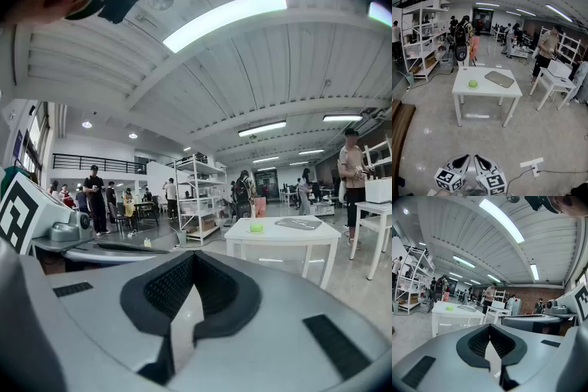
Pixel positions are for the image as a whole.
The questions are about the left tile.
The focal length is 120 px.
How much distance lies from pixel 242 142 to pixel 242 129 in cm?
108.2

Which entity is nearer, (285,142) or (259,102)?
(259,102)

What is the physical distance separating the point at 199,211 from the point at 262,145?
3775mm

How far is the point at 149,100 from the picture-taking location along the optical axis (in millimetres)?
1777

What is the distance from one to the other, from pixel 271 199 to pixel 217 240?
16.737ft

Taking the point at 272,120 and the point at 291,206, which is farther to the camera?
the point at 291,206

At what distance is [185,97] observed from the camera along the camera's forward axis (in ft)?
6.082

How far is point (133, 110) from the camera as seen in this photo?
1810 mm

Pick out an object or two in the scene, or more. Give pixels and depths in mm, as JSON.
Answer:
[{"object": "dish", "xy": [299, 224], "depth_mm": 784}, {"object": "vegetable", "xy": [256, 226], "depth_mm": 818}]

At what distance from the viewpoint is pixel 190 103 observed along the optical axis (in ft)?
6.638

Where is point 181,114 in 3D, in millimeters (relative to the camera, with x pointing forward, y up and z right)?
(2378, 1912, -344)

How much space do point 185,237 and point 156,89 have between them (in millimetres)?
3174

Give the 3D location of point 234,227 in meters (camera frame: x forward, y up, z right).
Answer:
(1.050, -0.299, 0.363)

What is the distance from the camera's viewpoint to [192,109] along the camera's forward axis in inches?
87.41

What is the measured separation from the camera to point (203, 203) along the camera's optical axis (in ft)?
8.987

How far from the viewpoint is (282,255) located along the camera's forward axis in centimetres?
158.2

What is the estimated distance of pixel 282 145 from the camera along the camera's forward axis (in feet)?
13.841
